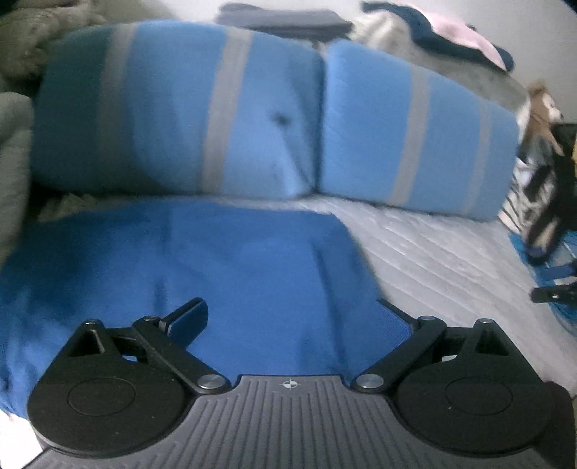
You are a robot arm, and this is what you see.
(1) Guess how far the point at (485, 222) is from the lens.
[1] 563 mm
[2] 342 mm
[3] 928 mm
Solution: 1
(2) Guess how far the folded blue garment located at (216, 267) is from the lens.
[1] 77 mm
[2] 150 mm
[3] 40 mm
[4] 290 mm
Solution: 4
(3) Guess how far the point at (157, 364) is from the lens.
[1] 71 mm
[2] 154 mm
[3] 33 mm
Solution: 1
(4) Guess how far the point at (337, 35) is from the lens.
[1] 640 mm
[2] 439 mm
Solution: 2
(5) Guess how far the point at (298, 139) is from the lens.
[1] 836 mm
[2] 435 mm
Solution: 2
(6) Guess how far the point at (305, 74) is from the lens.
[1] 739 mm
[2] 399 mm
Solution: 2
